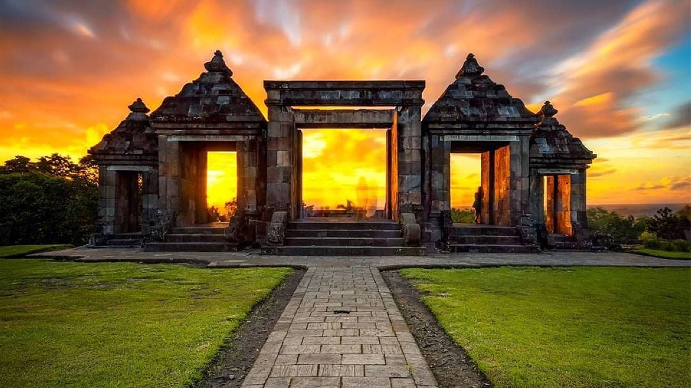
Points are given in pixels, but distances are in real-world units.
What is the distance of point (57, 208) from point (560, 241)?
2550cm

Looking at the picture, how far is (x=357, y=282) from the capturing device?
7898mm

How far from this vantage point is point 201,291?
7.00 meters

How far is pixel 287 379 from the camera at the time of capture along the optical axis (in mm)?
3400

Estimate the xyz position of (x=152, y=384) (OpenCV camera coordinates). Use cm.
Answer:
(-157, 156, 323)

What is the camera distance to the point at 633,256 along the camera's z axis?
560 inches

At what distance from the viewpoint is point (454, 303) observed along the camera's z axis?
6.18 meters

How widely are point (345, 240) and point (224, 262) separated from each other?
13.6 feet

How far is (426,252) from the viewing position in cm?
1318

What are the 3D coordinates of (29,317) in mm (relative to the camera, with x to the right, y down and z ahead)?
(-4152, 1617, 5211)

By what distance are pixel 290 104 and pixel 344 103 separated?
2.01 meters

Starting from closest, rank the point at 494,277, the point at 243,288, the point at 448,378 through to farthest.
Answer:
the point at 448,378 < the point at 243,288 < the point at 494,277

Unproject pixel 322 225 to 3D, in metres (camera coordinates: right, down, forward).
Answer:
(-0.81, 1.11, 14.18)

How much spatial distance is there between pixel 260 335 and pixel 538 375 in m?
3.08

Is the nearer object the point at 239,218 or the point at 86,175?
the point at 239,218

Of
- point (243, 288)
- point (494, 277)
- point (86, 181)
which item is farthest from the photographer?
point (86, 181)

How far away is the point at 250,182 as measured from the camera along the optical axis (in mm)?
15430

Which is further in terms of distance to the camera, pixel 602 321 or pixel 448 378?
pixel 602 321

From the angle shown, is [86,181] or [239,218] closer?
[239,218]

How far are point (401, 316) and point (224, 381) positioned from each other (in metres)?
2.59

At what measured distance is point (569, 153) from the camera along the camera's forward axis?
57.1 ft

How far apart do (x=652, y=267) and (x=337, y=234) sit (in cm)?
921

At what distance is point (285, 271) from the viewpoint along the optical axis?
930 cm
